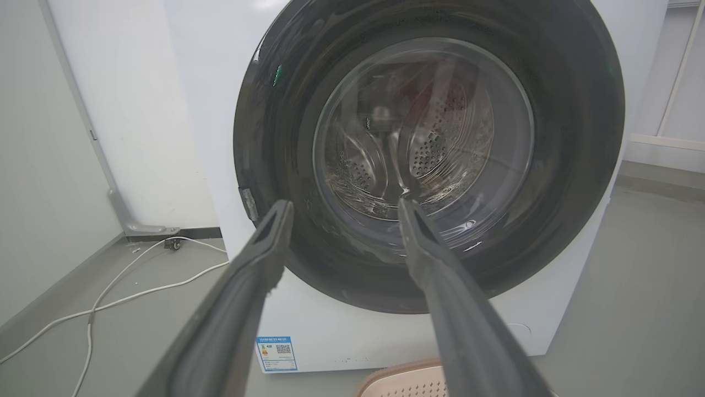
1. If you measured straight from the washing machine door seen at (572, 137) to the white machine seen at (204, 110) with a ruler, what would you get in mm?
468
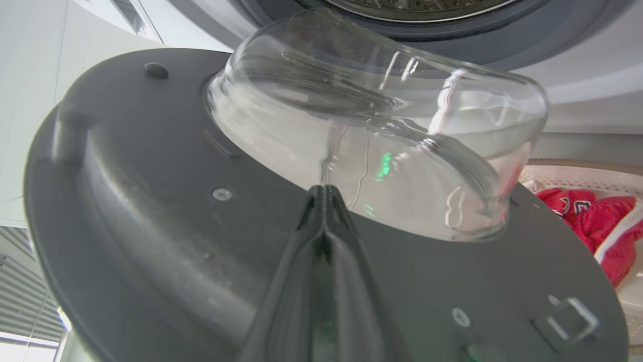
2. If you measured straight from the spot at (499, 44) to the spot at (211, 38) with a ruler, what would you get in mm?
368
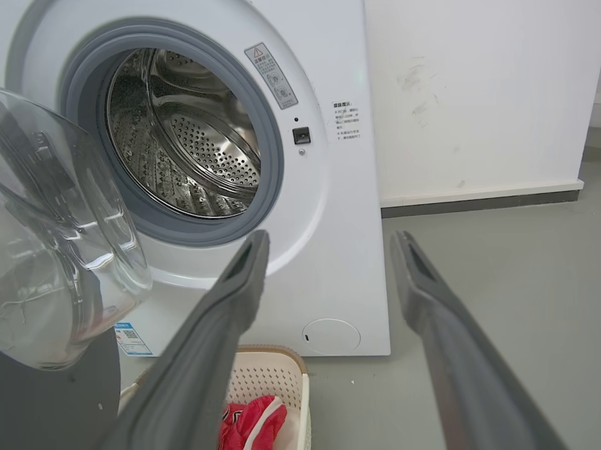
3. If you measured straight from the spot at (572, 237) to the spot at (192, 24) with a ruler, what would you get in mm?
1053
